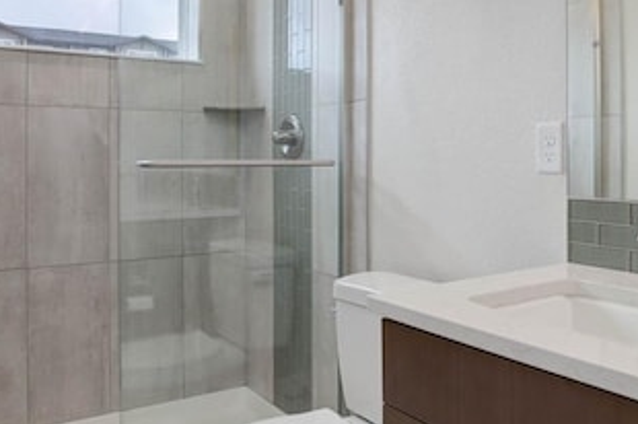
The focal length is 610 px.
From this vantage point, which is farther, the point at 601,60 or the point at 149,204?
the point at 149,204

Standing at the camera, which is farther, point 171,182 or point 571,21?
point 171,182

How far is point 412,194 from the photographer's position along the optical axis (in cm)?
187

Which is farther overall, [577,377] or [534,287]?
[534,287]

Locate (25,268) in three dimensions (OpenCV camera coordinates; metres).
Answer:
(-1.12, 0.21, 2.46)

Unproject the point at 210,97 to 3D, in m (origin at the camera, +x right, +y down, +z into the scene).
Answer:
(-0.34, -0.37, 1.96)

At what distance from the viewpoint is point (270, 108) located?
2.08 meters

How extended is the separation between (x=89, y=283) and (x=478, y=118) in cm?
175

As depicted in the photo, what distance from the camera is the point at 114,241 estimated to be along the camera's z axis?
2601mm

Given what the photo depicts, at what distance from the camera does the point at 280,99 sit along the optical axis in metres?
2.10

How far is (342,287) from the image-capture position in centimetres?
173

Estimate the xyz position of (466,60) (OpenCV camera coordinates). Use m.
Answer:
(0.41, -0.42, 1.63)

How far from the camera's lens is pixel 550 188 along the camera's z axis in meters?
1.42

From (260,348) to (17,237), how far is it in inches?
41.2

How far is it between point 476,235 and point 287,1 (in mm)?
1058

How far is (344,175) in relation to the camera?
2.15 metres

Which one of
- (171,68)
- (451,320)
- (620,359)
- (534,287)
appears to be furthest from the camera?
(171,68)

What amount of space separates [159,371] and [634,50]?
1621 millimetres

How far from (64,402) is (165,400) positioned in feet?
2.55

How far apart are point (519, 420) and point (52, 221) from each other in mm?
2136

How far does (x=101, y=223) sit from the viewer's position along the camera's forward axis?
2.57 m

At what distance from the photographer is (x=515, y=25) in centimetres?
147

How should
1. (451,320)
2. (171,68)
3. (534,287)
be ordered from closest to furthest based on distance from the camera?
1. (451,320)
2. (534,287)
3. (171,68)
